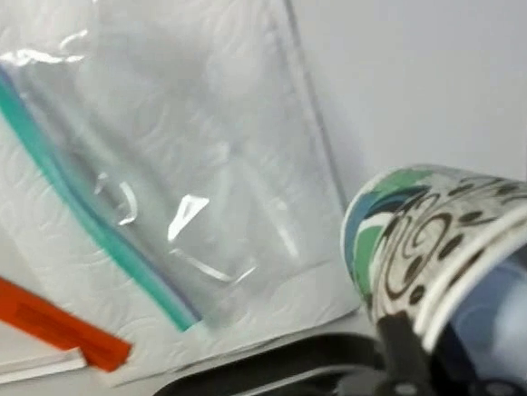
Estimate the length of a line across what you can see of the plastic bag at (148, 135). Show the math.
True size ≈ 18.1 cm
Endpoints: (77, 32), (259, 298)
Size in the image = √((259 - 77)² + (298 - 32)²) = 322 px
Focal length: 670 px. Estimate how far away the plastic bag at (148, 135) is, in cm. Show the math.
Distance from the camera = focal length × true size / size in the image = 670 × 18.1 / 322 = 37.7 cm
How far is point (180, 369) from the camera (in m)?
0.449
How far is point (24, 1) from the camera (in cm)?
31.3
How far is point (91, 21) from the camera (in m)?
0.321
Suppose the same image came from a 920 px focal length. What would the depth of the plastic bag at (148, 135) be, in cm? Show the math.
Distance from the camera = focal length × true size / size in the image = 920 × 18.1 / 322 = 51.7 cm
